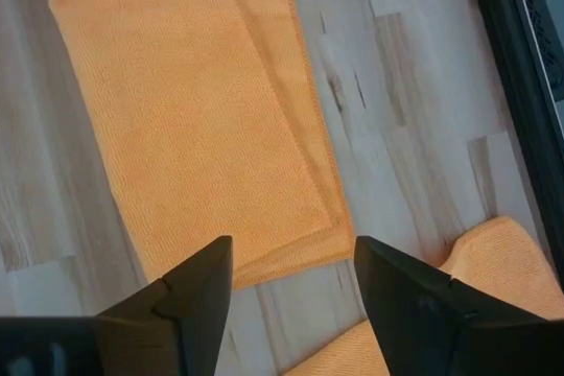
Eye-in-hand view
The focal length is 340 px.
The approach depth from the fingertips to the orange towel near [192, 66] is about 17 centimetres.
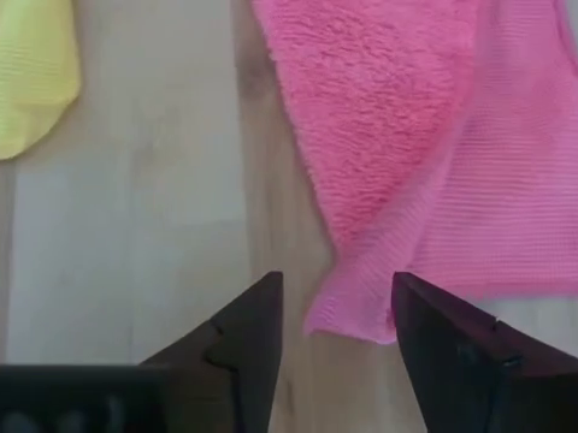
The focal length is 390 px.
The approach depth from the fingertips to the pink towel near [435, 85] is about 7 centimetres.
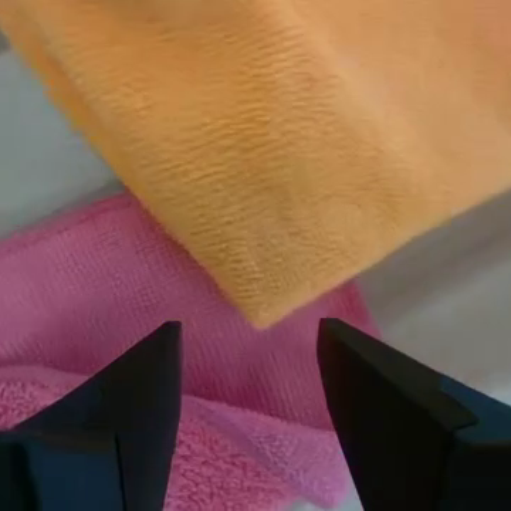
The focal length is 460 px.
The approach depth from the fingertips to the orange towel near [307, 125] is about 3 centimetres.
